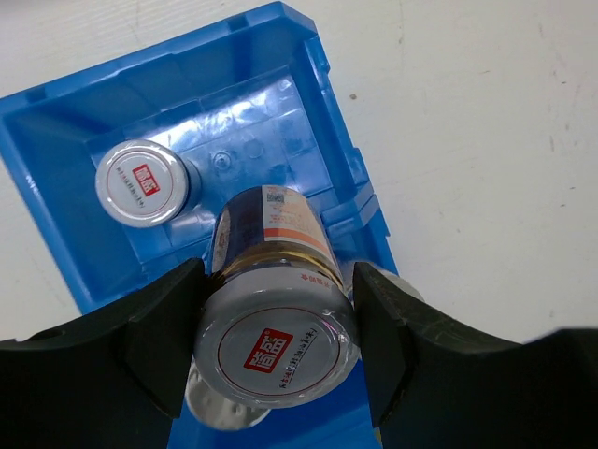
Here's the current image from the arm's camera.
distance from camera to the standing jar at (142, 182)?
248 millimetres.
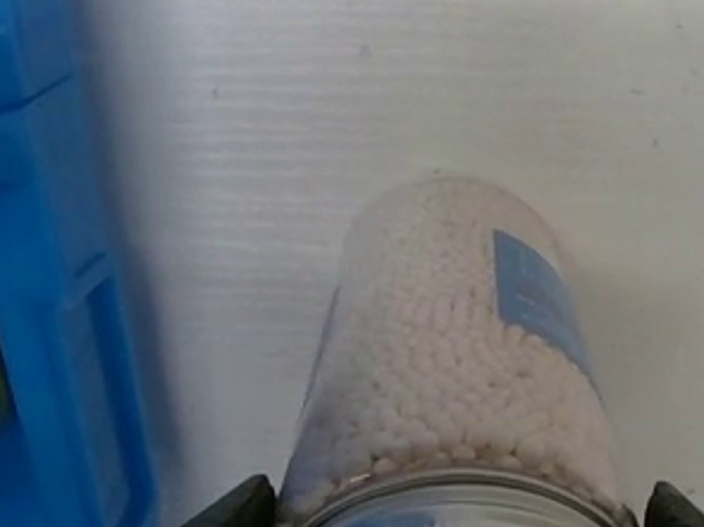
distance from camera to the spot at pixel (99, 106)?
243 millimetres.
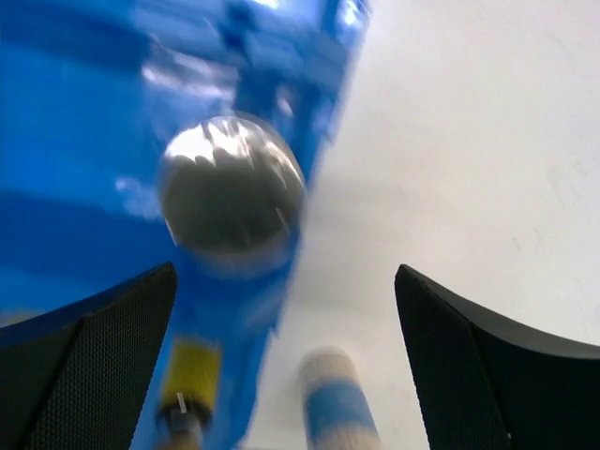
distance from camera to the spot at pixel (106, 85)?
260 millimetres.
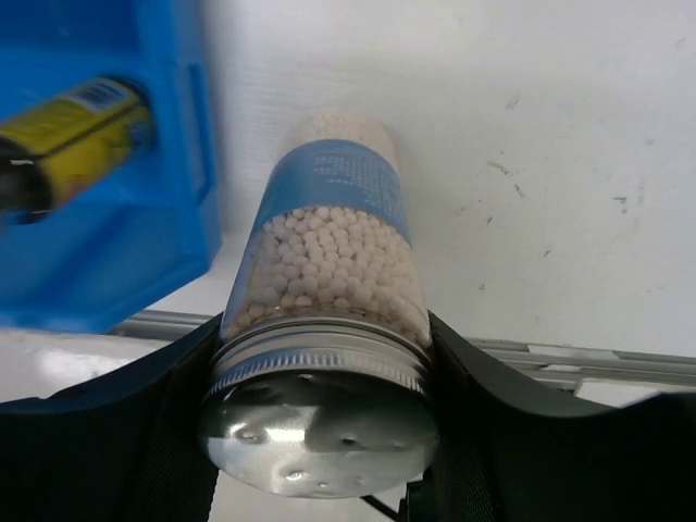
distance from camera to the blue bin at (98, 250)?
236 millimetres.
